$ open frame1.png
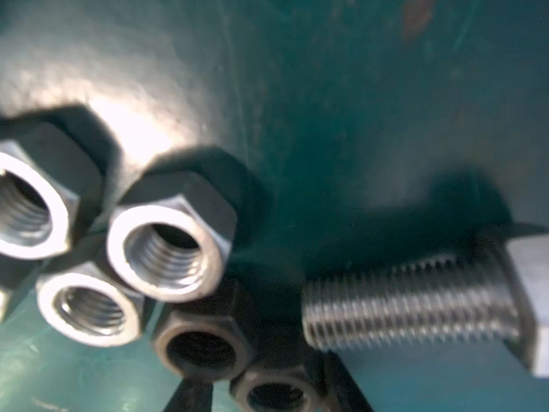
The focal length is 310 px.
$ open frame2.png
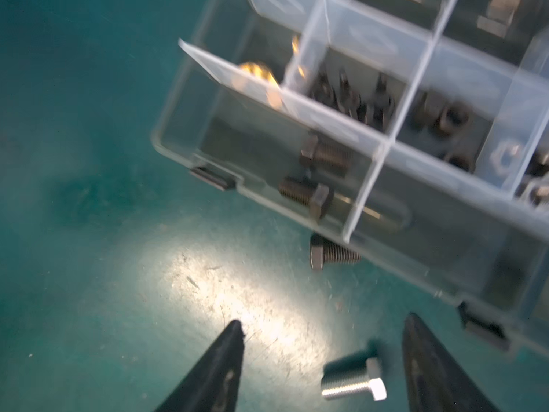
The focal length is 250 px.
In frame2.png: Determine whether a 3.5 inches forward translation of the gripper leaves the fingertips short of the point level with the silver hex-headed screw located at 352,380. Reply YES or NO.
NO
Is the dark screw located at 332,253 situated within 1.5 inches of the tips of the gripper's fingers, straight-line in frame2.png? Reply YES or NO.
NO
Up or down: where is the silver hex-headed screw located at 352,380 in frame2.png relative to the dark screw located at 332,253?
Down
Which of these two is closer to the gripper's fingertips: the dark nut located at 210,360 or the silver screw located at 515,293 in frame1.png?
The dark nut
